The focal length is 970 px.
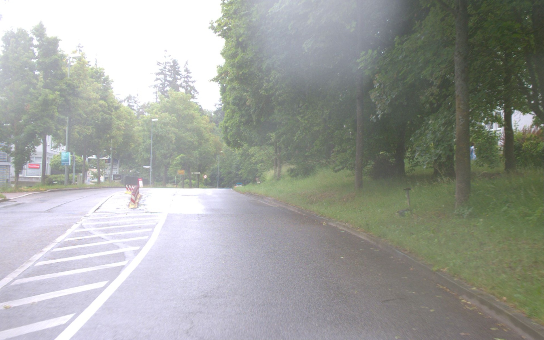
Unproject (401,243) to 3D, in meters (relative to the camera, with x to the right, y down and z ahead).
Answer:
(2.08, 1.21, 15.37)

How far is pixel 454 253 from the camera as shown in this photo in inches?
500

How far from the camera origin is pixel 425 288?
36.2ft

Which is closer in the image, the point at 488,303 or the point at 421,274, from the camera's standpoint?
the point at 488,303

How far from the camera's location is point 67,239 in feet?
53.8

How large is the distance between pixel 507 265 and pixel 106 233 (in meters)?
8.80

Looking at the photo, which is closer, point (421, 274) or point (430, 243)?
point (421, 274)

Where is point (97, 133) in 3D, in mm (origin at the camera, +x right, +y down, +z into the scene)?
(-13019, -2490, 73251)

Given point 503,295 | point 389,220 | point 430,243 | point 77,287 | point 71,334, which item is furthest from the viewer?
point 389,220

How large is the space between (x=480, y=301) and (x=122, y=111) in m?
67.8

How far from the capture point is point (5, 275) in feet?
38.1

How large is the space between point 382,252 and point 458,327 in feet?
20.7

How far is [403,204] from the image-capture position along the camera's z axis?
22.1 m

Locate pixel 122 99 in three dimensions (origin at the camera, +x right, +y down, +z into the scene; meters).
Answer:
(-11.52, -5.19, 75.59)

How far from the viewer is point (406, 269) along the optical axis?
13.0 meters

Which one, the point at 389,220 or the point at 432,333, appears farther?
the point at 389,220

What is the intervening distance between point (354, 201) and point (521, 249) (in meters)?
13.5

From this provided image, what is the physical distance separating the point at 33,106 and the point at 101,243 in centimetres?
4153

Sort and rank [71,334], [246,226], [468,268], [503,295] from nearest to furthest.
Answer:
[71,334]
[503,295]
[468,268]
[246,226]

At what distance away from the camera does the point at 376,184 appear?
31683mm

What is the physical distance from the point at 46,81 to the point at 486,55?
38.3m

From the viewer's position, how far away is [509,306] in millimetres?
8891

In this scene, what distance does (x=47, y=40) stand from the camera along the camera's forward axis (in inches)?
2279
